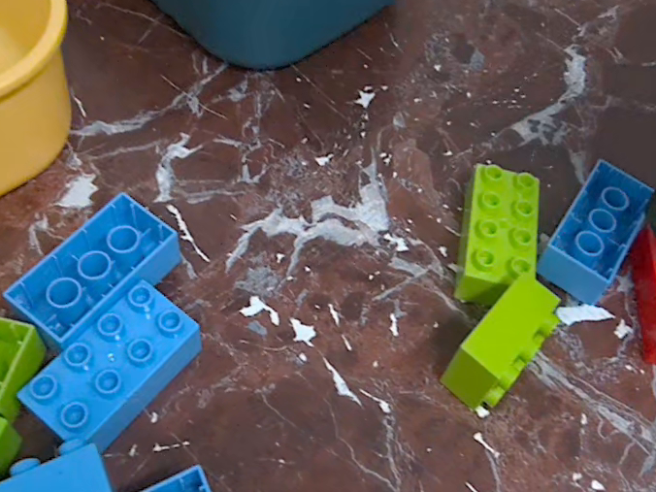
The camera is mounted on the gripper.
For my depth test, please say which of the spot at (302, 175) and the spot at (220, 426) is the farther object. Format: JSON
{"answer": "spot at (302, 175)"}
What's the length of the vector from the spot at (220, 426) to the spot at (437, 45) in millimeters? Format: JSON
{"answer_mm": 252}
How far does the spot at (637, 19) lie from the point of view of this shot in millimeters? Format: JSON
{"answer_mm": 438}
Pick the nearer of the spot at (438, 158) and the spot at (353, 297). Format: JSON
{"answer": "spot at (353, 297)"}
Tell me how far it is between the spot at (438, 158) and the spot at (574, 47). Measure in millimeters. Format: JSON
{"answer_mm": 133}
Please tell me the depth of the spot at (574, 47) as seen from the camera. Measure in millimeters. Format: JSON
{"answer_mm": 416}
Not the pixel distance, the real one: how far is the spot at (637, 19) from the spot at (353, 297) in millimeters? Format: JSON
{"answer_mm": 282}
